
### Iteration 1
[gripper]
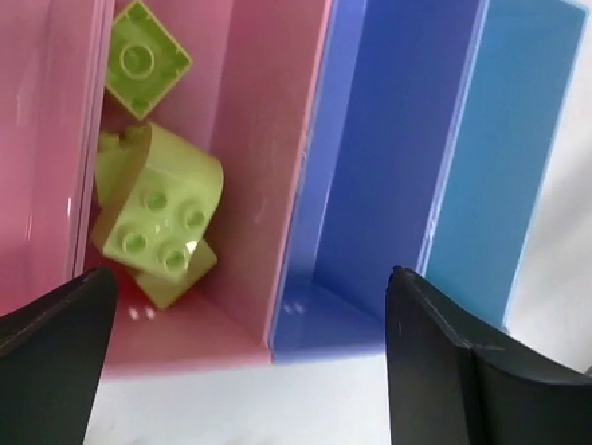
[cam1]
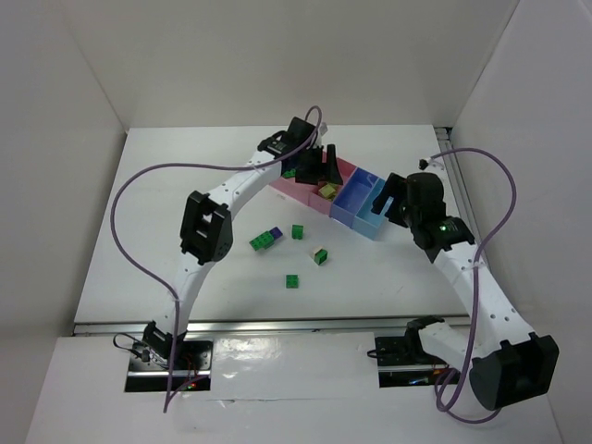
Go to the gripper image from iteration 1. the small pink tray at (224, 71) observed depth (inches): 9.0
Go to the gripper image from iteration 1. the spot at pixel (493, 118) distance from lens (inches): 11.5

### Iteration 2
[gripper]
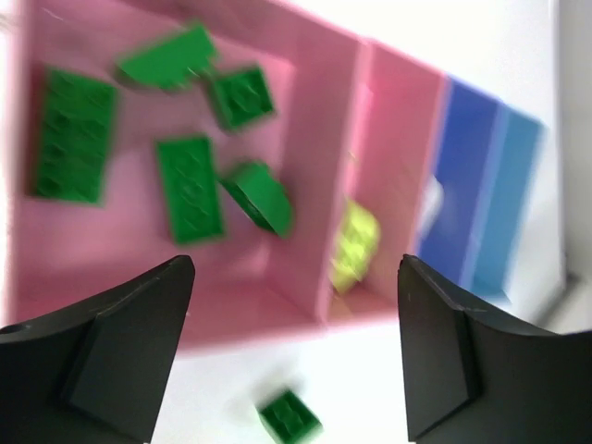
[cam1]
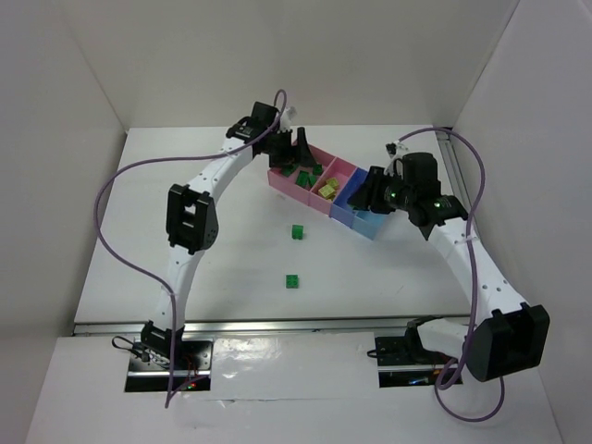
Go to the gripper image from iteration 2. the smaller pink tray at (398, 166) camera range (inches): 10.3
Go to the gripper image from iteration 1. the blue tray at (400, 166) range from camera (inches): 9.7
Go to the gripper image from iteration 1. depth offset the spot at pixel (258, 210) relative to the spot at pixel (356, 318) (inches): -1.9
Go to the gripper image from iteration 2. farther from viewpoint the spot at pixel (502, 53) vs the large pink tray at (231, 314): spot at pixel (502, 53)
